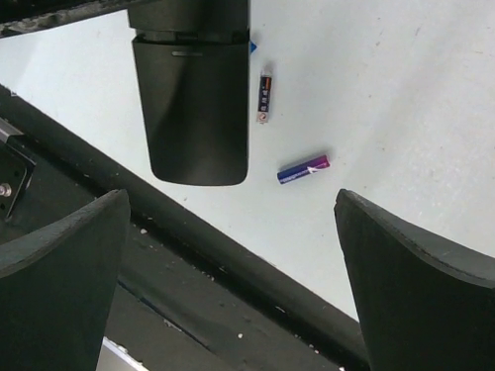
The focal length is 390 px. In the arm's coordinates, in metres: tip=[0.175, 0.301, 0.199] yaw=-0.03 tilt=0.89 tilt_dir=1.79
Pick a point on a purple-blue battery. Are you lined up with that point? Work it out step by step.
Purple-blue battery: at (316, 164)
Spot straight below the gripper: (296, 168)
Gap right in the image ≈ 0.016 m
Gap up in the image ≈ 0.002 m
Image right, in the arm's axes = (cos(yaw), sin(yaw)) = (cos(-0.03), sin(-0.03)) = (1.000, -0.030)
Image up, in the arm's axes = (-sin(yaw), cos(yaw)) = (0.030, 1.000)
Move = gap right * image right + gap up * image up = 0.016 * (1.000, -0.030) + 0.002 * (0.030, 1.000) = (0.016, 0.002) m
Target = tip + move = (0.175, 0.301) + (0.016, 0.002) = (0.191, 0.303) m
Distance to move = sqrt(0.016^2 + 0.002^2) = 0.016 m
Lined up (within 0.02 m)? 0.016 < 0.02, so yes
